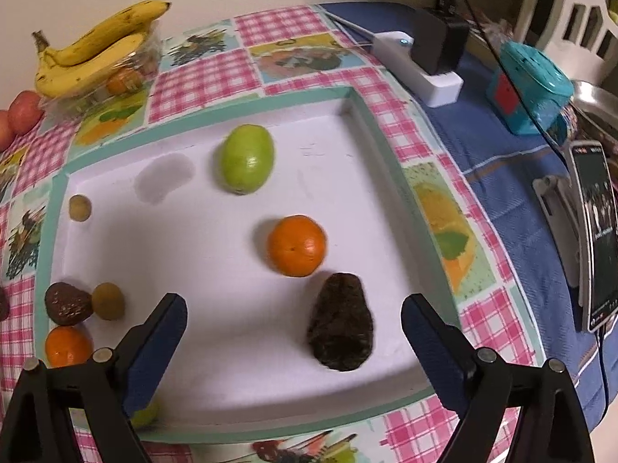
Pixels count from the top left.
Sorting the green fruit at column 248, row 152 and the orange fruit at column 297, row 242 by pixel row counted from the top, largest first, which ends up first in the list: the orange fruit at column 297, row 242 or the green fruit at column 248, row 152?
the orange fruit

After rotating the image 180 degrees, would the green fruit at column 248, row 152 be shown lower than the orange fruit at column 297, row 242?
yes

